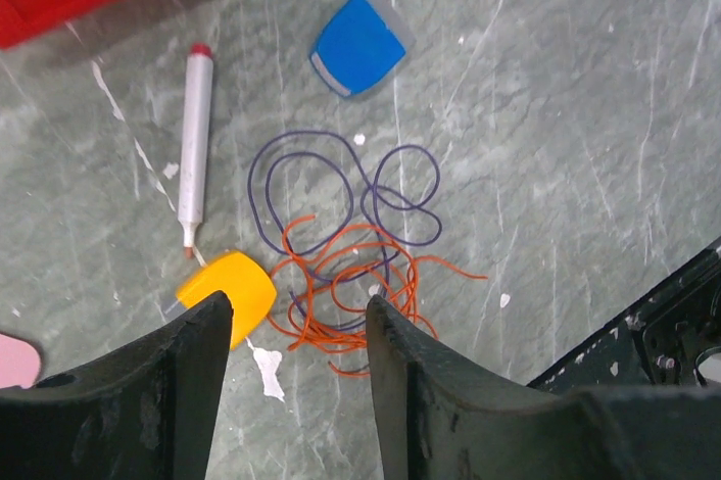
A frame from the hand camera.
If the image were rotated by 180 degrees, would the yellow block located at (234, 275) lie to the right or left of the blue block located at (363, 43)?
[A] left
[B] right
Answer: B
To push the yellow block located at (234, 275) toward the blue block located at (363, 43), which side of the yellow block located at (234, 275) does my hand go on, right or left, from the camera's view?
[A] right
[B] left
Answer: B
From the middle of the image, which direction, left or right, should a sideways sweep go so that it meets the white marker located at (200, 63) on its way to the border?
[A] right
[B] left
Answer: B
